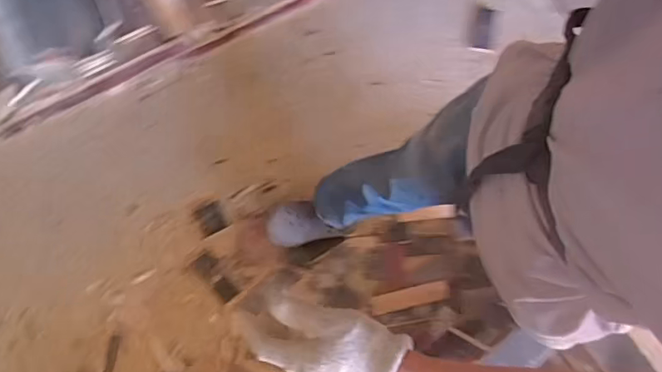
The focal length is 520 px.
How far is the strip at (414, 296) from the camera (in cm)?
148.2
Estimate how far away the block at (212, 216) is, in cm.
154.4
